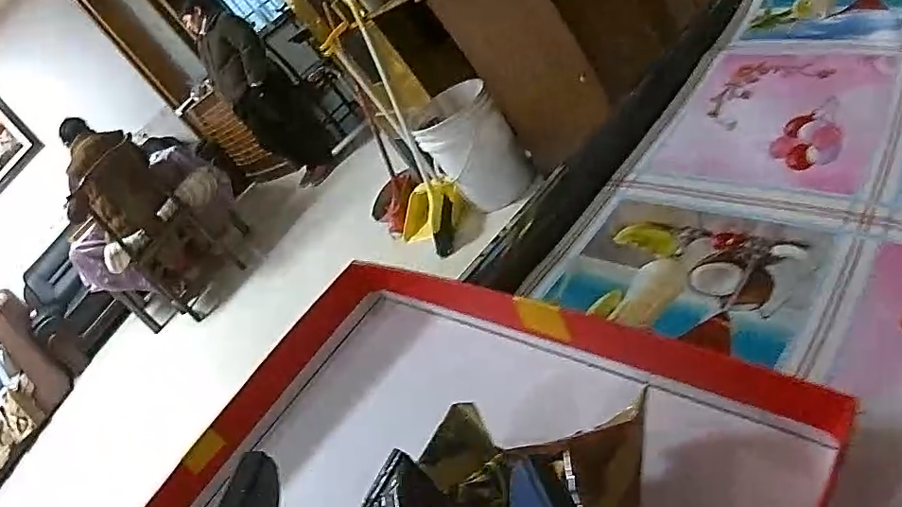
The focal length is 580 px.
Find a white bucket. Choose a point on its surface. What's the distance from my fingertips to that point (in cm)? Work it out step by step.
Where the fingertips would meet: at (393, 477), depth ≈ 12.9 cm
White bucket: at (470, 141), depth ≈ 171.9 cm
Forward = object depth - fingertip depth = 171.9 - 12.9 = 159.0 cm
Right of the fingertips ≈ 24.8 cm
Down from the fingertips ≈ -57.4 cm
Straight-line distance = √(forward² + right² + down²) = √(159.0² + 24.8² + (-57.4)²) = 170.9 cm
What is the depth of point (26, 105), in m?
3.90
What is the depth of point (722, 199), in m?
0.23
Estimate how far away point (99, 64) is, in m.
4.14
